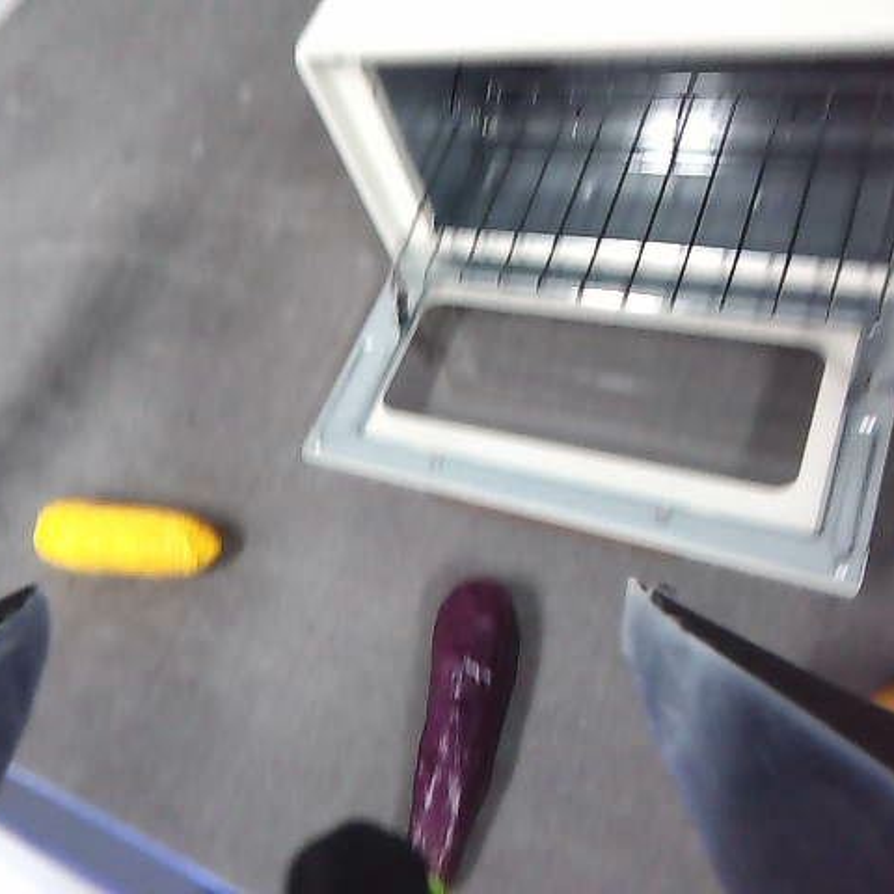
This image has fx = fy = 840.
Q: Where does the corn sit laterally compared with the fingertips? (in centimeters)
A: left by 13.4
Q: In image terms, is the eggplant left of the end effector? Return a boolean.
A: False
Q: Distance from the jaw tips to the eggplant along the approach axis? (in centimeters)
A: 20.8
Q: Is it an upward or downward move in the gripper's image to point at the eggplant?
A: down
